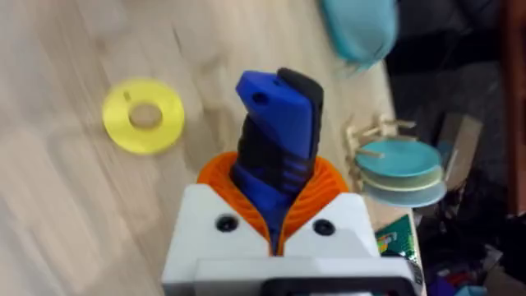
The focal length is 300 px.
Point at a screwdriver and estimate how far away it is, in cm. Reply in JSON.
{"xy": [275, 152], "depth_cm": 15.2}
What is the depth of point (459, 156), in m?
1.73
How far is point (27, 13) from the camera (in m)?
0.31
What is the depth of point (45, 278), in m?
0.34
